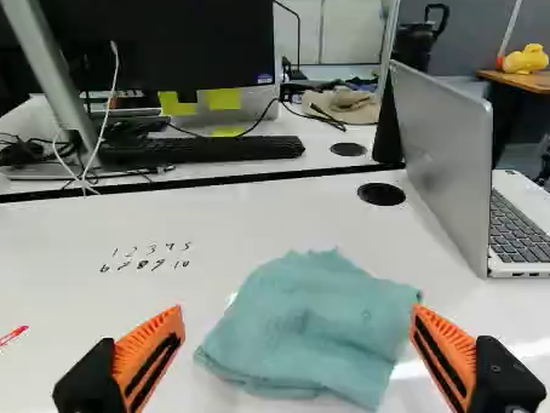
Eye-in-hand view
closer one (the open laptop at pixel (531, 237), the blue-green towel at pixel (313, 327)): blue-green towel
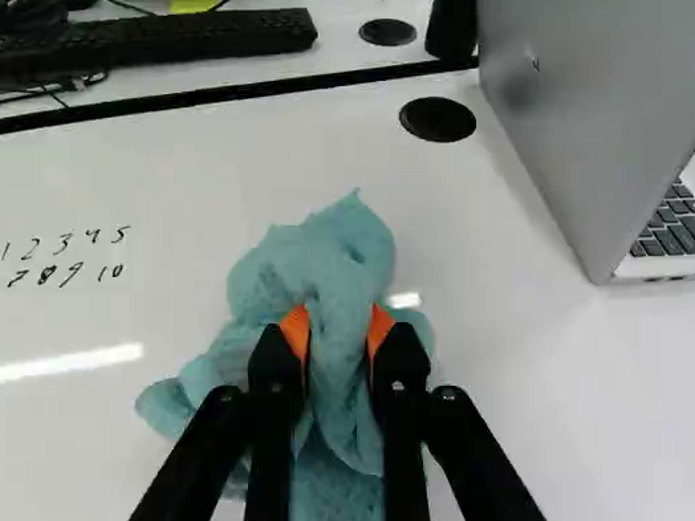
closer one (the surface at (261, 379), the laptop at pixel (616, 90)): surface at (261, 379)
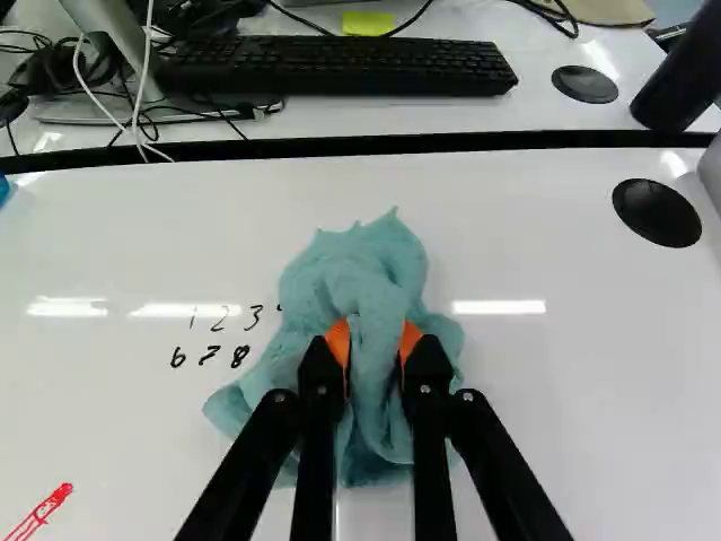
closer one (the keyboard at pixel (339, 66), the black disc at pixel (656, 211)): black disc
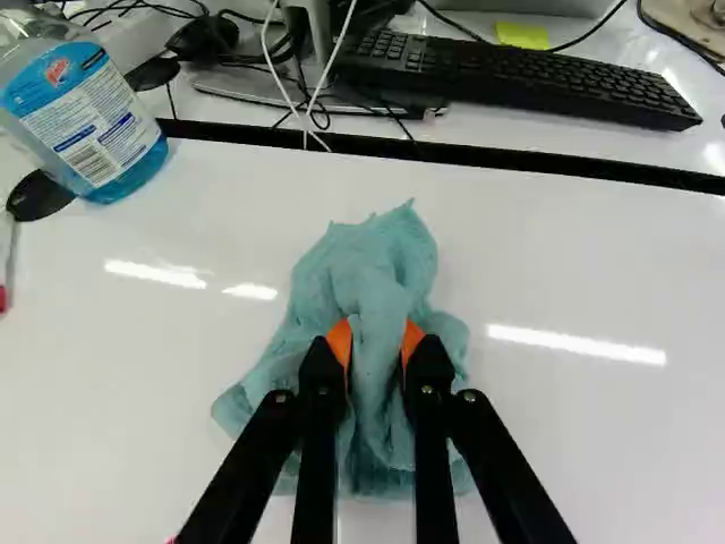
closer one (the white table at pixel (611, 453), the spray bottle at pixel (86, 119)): white table
